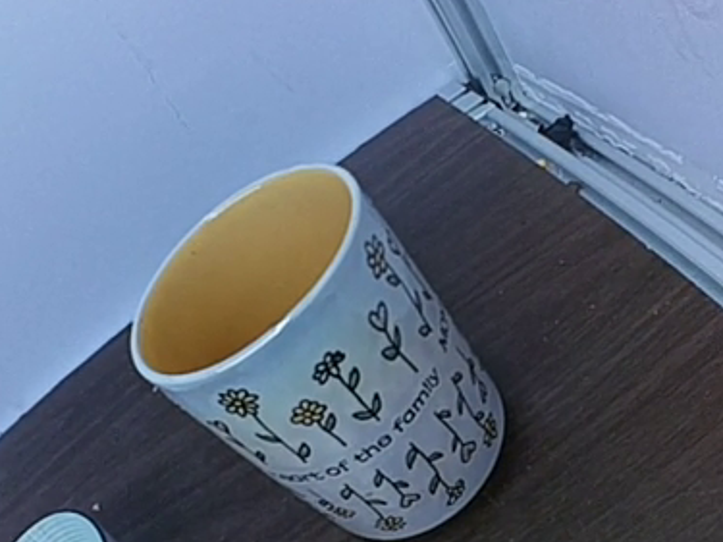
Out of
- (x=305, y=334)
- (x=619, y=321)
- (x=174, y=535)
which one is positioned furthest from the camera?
(x=174, y=535)

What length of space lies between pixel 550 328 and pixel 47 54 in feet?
1.236

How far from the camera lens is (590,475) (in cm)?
21.6

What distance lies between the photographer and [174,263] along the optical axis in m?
0.225

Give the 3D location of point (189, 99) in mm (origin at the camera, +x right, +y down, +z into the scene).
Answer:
(-125, -126, 456)

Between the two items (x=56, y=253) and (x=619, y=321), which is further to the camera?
(x=56, y=253)

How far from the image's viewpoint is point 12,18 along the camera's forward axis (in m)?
0.391

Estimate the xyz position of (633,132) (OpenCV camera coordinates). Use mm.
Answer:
(158, -84, 356)

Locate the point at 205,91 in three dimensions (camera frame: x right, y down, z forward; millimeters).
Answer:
(-114, -131, 457)

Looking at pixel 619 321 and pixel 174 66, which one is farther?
pixel 174 66

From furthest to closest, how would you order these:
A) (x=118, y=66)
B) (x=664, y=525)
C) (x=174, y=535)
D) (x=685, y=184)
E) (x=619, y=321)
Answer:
(x=118, y=66), (x=685, y=184), (x=174, y=535), (x=619, y=321), (x=664, y=525)

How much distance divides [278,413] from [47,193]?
0.365 m

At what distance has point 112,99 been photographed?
1.440 feet

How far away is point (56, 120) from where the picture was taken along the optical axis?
0.433m

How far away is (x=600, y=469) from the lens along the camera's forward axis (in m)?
0.215

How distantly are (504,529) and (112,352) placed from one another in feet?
1.158

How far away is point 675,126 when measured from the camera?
1.014 feet

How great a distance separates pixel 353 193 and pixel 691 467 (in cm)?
14.5

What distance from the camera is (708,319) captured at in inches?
9.13

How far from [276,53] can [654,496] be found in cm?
38.7

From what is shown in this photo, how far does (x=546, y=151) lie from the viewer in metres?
0.380

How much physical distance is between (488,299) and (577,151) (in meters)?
0.156

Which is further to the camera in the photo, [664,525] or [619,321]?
[619,321]
